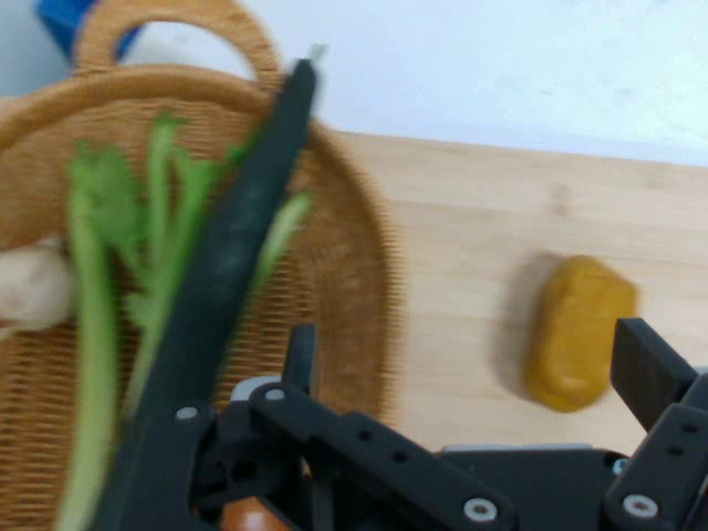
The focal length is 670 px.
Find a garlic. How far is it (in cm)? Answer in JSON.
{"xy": [35, 271], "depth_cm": 35.5}
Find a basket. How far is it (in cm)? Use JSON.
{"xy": [337, 279], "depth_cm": 39.9}
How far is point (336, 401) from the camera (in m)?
0.38
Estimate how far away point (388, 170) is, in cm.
44.2
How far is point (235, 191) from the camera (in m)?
0.33
